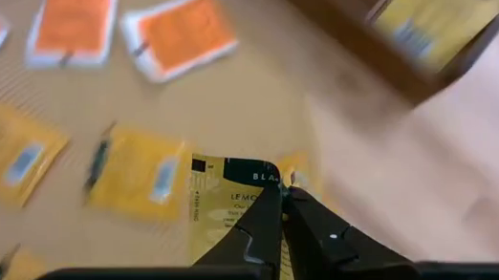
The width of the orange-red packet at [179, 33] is 9 cm.
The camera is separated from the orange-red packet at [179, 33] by 27 cm.
